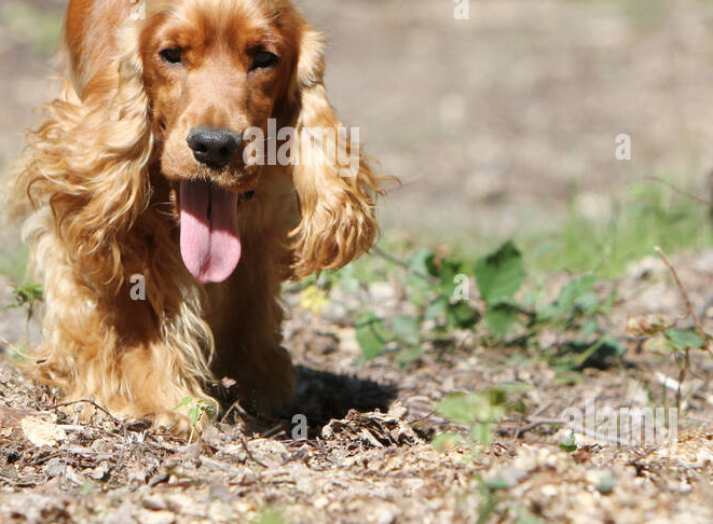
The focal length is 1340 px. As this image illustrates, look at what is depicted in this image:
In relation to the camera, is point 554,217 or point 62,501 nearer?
point 62,501

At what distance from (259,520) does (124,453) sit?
602 millimetres

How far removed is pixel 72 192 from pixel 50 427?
24.1 inches

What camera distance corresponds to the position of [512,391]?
156 inches

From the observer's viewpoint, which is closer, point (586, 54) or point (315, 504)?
point (315, 504)

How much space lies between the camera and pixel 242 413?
3.86 metres

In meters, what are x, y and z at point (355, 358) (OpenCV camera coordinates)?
(0.00, 0.33, 4.68)

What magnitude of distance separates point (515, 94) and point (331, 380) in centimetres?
564

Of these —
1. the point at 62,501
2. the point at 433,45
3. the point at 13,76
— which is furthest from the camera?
the point at 433,45

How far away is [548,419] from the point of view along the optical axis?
3.94 meters

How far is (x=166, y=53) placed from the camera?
3.30m

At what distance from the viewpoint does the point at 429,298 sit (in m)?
4.75

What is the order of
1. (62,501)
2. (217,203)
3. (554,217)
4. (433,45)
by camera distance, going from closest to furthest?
(62,501)
(217,203)
(554,217)
(433,45)

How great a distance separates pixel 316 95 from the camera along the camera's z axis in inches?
140

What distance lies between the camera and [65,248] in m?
3.66

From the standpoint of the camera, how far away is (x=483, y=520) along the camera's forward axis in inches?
106

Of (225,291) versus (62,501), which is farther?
(225,291)

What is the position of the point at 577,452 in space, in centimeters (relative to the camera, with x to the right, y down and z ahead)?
(52, 45, 323)

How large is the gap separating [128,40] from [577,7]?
32.6ft

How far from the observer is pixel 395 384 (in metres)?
4.34

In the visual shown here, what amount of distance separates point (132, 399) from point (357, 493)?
94cm

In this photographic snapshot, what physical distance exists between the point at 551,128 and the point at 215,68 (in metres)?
5.87

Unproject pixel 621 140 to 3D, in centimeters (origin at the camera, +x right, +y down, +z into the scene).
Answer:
(163, -75, 831)
